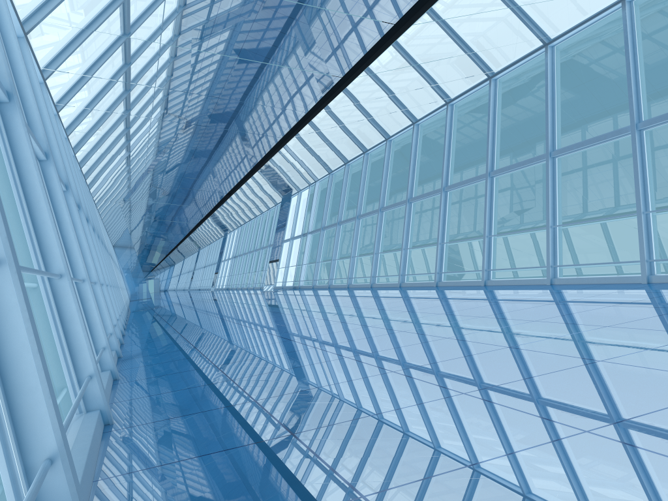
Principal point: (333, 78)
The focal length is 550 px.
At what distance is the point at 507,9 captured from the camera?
7795 millimetres

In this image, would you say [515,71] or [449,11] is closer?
[449,11]

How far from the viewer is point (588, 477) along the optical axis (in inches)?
73.5

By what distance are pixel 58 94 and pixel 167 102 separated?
81.3 inches

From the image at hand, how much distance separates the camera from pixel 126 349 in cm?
786

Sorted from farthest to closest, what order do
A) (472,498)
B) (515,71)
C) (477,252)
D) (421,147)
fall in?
(515,71), (421,147), (477,252), (472,498)

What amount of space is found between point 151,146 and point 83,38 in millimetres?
6193

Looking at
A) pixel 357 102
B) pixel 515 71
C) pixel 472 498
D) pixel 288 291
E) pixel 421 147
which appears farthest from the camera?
pixel 515 71

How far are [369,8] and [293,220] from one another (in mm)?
19823

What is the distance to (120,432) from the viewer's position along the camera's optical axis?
3270 millimetres

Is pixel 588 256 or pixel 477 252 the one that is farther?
pixel 588 256

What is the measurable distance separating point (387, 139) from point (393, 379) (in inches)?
576

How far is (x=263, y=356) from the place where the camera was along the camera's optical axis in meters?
5.54

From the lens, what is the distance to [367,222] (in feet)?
121

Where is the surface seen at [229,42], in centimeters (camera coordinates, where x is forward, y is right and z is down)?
(782, -148, -51)

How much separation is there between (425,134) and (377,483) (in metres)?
41.3

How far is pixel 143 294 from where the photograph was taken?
22.0m

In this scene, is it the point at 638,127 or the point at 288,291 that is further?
the point at 288,291

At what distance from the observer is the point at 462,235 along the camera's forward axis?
38561mm

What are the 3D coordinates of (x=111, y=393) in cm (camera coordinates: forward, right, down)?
(458, -185, 262)

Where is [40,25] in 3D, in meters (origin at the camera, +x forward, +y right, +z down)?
(7.67, -4.07, -0.74)

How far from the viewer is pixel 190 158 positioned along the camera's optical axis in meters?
14.7

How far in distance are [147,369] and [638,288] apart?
19.9 feet
